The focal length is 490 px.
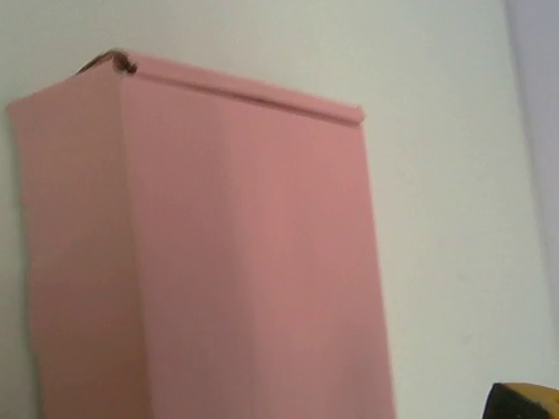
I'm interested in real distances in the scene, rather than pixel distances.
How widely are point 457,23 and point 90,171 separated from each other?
1.183 feet

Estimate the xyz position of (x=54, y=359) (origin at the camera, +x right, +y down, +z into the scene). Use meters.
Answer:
(-0.050, 0.033, 0.104)

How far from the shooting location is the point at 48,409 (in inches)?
4.17

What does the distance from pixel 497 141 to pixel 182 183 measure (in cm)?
38.9

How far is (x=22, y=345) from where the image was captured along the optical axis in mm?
112

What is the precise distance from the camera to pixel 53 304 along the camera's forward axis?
0.342 ft

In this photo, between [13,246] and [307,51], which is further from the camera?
[307,51]

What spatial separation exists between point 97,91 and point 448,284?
0.27 m

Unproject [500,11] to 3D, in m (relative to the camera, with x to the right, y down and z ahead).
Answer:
(0.206, -0.185, 0.487)

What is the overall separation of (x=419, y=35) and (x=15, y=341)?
0.30m

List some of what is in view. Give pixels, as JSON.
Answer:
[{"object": "box", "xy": [210, 306]}]

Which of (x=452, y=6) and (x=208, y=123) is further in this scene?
(x=452, y=6)

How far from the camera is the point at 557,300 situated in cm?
50.7

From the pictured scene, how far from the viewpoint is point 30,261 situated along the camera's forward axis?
110 millimetres

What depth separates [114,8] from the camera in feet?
0.47

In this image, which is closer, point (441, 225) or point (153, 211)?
point (153, 211)

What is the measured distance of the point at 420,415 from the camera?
266 millimetres

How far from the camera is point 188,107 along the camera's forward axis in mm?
103
